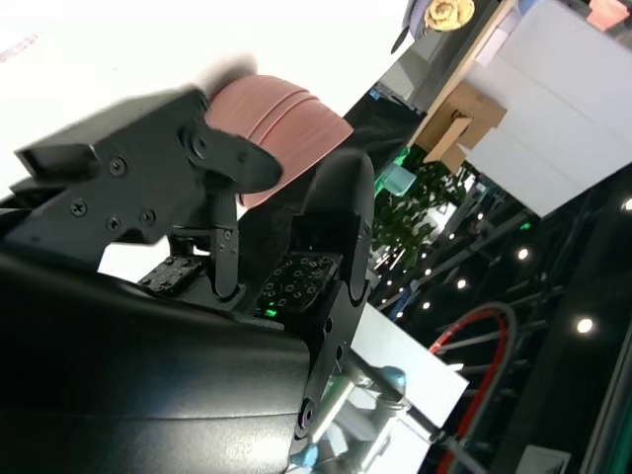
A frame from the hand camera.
> What distance separates point (x=443, y=392) from the camera (metres)?
~2.12 metres
> point (x=518, y=96) further from lens than point (x=254, y=215)
Return a boolean.
true
> Given point (x=485, y=87) and point (x=235, y=105), return the one closer to the camera.
point (x=235, y=105)
> Is the distance from the camera to point (x=327, y=443) smaller than the distance from the camera to point (x=529, y=457)? Return a boolean.
true
> How far is point (x=254, y=215) located from point (x=518, y=96) (metres)?
~1.70 metres
